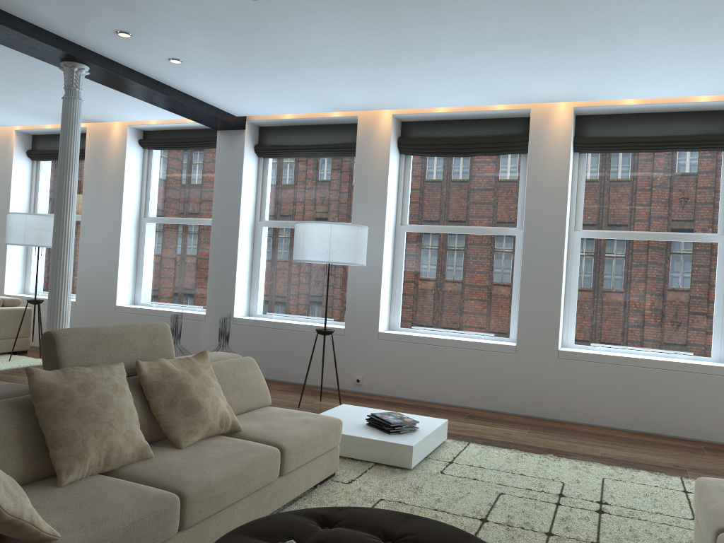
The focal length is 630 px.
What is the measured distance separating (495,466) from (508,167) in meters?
3.38

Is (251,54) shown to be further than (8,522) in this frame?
Yes

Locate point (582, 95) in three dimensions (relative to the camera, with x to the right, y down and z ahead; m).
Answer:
(1.98, -1.57, 5.61)

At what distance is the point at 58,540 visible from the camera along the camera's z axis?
1.98 meters

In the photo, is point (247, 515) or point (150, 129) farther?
point (150, 129)

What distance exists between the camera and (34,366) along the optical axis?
710cm

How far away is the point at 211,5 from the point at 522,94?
2890 millimetres

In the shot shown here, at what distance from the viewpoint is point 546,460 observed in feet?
14.9

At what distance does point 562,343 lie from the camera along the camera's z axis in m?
6.29

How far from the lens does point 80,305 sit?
8296mm

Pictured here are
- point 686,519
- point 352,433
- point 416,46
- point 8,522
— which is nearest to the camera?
point 8,522

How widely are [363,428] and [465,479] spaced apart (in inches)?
32.8

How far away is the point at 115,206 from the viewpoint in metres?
8.11

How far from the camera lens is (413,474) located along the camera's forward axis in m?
4.02

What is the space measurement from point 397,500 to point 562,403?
297cm

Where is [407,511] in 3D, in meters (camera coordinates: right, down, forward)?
(0.25, 1.29, 3.38)

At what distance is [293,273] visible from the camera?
748 centimetres

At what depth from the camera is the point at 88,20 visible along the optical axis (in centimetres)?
456

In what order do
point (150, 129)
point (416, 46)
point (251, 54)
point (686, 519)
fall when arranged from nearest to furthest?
point (686, 519), point (416, 46), point (251, 54), point (150, 129)

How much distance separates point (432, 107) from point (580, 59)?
1.84 metres

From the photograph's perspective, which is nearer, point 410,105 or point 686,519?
point 686,519

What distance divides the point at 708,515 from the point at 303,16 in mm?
3694

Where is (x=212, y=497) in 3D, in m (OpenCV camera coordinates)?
(-0.63, 0.95, 2.64)
